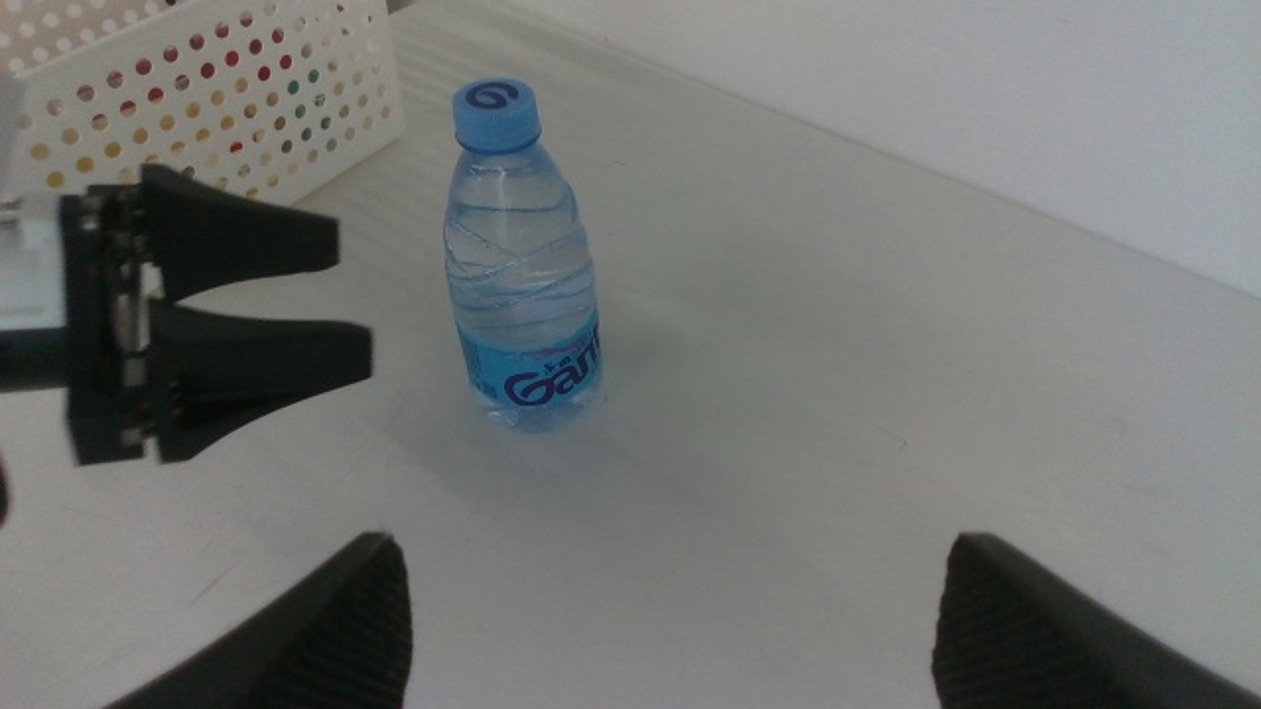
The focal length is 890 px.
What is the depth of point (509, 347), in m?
0.38
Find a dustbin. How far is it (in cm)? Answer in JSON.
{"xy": [219, 89], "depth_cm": 47.6}
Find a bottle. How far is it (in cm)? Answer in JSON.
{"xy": [523, 278], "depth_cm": 35.8}
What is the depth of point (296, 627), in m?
0.09
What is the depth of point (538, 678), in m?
0.34
